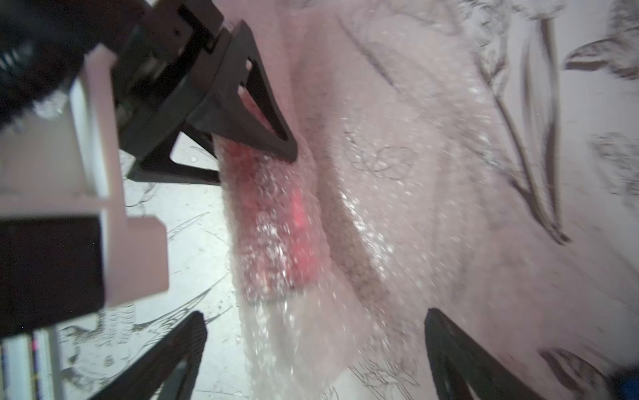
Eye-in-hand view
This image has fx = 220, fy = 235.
The camera sees the bubble wrap at (415, 208) at a depth of 8in.
The 3D distance between the point at (127, 341) and the bubble wrap at (415, 208) comes to 11in.
The depth of the point at (404, 190) is 8in.
In camera coordinates, the point at (405, 339) has a depth of 7in.
Along the camera's viewing axis, the point at (331, 202) is 8in out.
